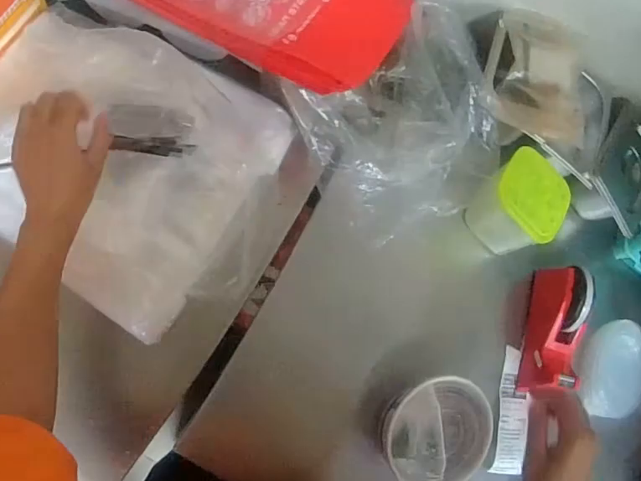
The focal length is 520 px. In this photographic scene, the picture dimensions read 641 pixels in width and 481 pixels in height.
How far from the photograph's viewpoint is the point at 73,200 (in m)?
0.39

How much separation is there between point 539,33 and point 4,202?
0.74 m

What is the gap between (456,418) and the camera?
54.5 cm

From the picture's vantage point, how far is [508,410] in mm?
616

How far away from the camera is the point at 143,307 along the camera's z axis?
1.791 ft

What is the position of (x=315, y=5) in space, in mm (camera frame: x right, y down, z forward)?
(8, -280, 585)

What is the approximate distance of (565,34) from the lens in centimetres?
65.2

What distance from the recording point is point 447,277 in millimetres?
742

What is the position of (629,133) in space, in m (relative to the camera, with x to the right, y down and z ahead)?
(0.494, -0.141, 0.684)

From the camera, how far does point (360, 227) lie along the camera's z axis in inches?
25.10

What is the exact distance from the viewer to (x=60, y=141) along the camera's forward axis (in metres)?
0.38

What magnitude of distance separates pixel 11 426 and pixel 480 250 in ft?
2.17

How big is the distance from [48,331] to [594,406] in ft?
2.27

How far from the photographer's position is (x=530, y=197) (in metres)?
0.57

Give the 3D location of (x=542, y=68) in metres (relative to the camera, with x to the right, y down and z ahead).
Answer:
(0.320, -0.215, 0.637)
